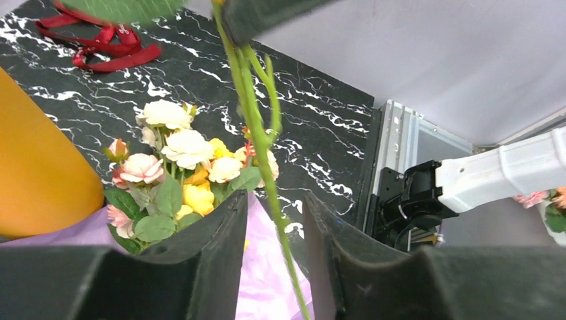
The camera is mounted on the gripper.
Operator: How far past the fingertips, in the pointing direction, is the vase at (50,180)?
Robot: 8.2 cm.
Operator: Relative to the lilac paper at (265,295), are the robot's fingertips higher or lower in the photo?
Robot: Higher.
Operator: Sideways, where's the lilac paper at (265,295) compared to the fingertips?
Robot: Left 1.5 cm.
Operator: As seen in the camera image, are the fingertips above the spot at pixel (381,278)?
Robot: Yes.
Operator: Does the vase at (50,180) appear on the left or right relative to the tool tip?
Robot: Left.
